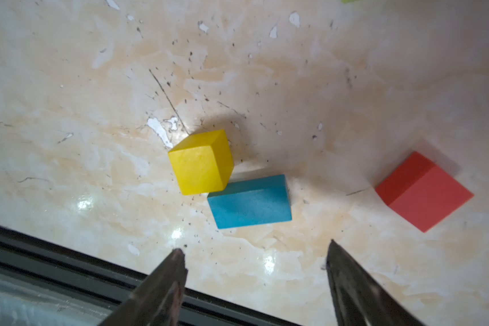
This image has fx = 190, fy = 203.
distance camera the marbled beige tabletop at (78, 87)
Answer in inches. Approx. 4.7 in.
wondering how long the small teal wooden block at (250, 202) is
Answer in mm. Approx. 49 mm.
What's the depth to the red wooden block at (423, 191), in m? Approx. 0.099 m.
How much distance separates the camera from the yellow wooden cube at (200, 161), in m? Approx. 0.098 m.
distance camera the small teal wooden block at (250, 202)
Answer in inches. Approx. 4.6 in.
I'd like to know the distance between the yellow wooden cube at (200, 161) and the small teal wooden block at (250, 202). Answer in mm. Approx. 39 mm.
